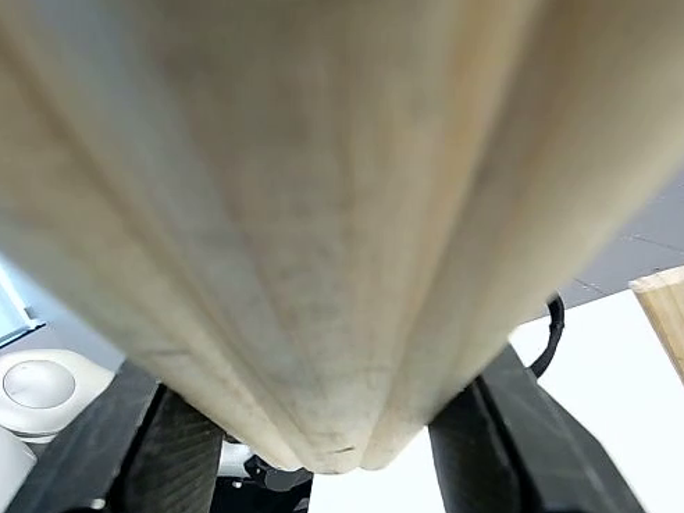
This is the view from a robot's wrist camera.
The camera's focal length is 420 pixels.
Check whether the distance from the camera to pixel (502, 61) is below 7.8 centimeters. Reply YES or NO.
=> YES
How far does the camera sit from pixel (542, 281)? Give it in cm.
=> Looks like 4.7 centimeters.
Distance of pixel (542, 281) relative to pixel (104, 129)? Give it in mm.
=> roughly 45 millimeters
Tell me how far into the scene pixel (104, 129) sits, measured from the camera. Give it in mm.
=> It's 33 millimeters away.
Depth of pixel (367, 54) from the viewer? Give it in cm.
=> Roughly 3.0 centimeters.
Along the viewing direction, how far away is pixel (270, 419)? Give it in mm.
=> Roughly 72 millimeters from the viewpoint.
